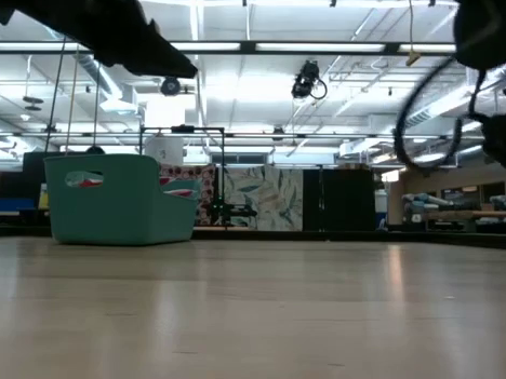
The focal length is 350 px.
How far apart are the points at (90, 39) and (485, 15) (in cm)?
32.7
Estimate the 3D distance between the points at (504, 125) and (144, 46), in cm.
32.1
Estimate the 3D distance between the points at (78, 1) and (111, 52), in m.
0.057
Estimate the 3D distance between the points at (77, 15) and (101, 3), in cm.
7.5
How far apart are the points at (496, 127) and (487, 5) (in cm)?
10.2
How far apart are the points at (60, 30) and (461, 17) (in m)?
0.317
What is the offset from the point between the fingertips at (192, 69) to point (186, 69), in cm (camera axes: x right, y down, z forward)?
-0.5, 0.5, -1.7
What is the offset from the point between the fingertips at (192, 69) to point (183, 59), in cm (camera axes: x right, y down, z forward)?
-0.8, -0.3, -1.9
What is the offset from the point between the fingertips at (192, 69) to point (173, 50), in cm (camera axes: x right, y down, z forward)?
-1.7, -1.1, -2.3
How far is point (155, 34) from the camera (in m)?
0.318
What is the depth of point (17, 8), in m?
0.352
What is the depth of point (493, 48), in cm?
26.5
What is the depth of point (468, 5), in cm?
27.9
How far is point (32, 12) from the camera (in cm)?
34.3
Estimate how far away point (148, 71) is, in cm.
37.0
